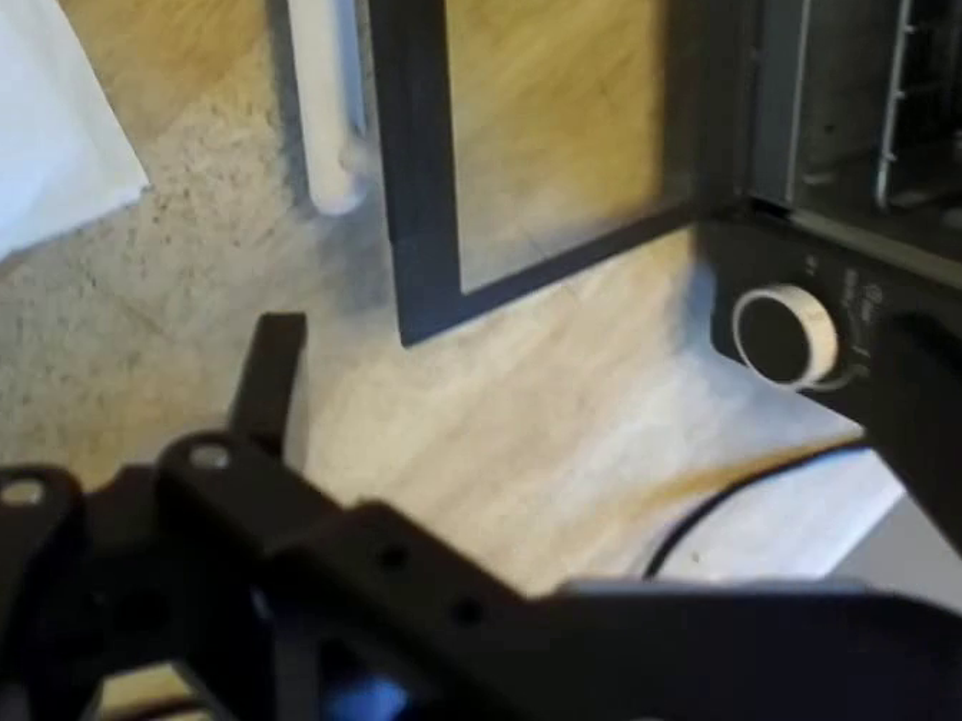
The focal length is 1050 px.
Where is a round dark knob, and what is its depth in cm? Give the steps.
Location: (786, 339)
Opposite edges: (733, 336), (838, 336)
Span in pixels = 838 - 733 = 105 px
Actual span ≈ 4.1 cm
Distance = focal length · actual span / span in pixels = 1050 · 4.1 / 105 = 41.0 cm
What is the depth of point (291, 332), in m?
0.15
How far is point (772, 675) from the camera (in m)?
0.09
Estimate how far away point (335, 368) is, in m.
0.42
